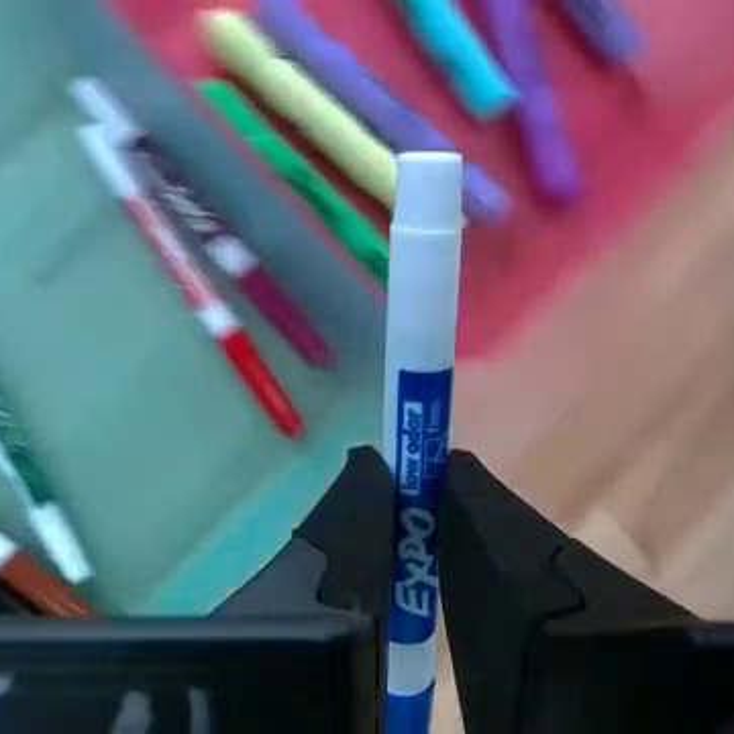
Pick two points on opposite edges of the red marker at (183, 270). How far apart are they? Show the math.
Physical size ≈ 13.5 cm
Edge pixels: (84, 128), (299, 435)
Apparent size = √((299 - 84)² + (435 - 128)²) = 375 px
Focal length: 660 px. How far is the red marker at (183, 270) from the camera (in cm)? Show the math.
Depth = focal length · physical size / apparent size = 660 · 13.5 / 375 = 23.8 cm
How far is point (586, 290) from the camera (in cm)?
28.0
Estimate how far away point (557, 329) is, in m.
0.277
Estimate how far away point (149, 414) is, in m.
0.245
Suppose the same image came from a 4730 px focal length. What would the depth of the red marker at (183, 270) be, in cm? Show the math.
Depth = focal length · physical size / apparent size = 4730 · 13.5 / 375 = 170.3 cm
